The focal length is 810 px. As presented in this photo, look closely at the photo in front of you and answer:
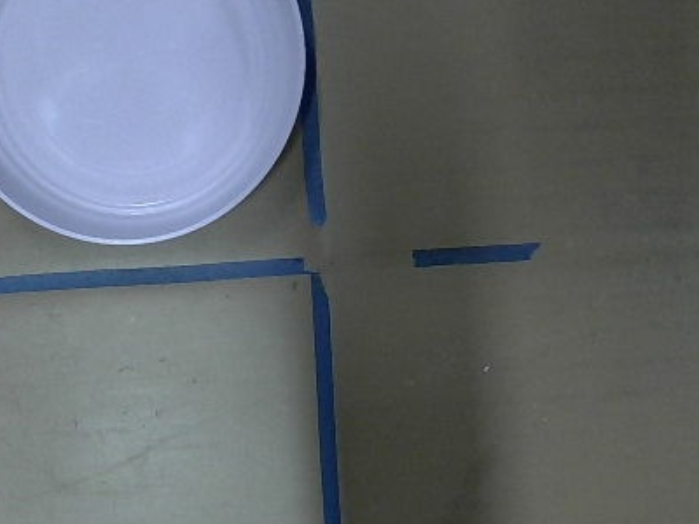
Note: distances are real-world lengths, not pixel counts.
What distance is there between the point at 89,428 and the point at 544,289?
0.283 meters

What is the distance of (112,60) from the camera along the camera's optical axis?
453mm

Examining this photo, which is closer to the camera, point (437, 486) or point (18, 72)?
point (18, 72)

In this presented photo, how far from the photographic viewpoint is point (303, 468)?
48.4cm

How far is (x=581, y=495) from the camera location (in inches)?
19.64

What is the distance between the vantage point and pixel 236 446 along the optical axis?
18.88 inches

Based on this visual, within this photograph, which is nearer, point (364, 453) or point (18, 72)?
point (18, 72)

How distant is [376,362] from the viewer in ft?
1.582

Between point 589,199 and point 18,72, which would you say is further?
point 589,199

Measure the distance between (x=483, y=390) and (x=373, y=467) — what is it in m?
0.081

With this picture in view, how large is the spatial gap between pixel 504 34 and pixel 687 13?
106mm

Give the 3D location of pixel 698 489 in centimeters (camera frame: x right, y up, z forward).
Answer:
(21.2, -13.9, 50.4)

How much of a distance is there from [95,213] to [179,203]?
0.048 metres

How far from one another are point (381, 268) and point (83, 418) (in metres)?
0.199

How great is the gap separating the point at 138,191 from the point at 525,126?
0.739ft

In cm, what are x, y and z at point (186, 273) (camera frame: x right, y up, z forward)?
(-9.6, -0.7, 46.9)

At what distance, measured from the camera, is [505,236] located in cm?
48.2

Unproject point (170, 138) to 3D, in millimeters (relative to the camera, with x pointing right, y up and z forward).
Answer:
(-102, 70, 458)

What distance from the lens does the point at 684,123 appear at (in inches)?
19.11

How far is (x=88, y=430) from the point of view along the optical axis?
47.2 cm

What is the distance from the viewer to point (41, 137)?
1.480 feet
